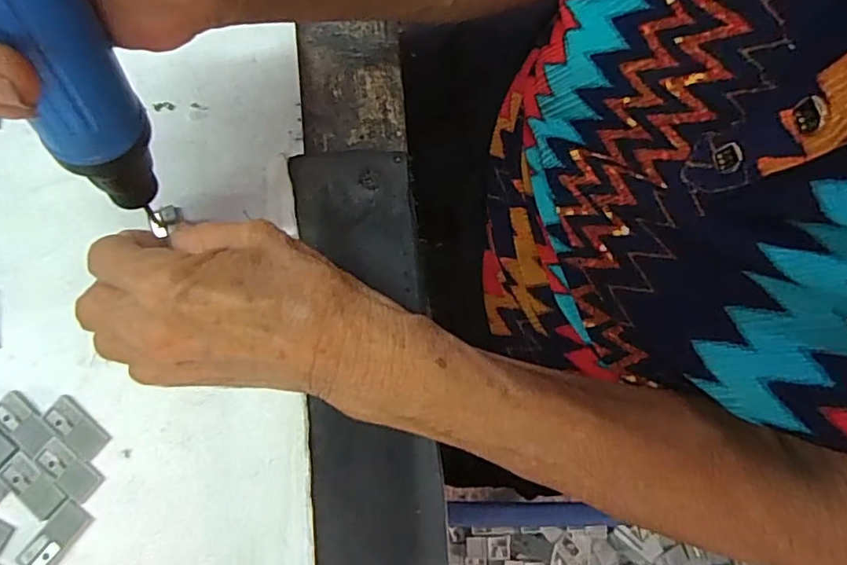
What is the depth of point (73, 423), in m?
0.237
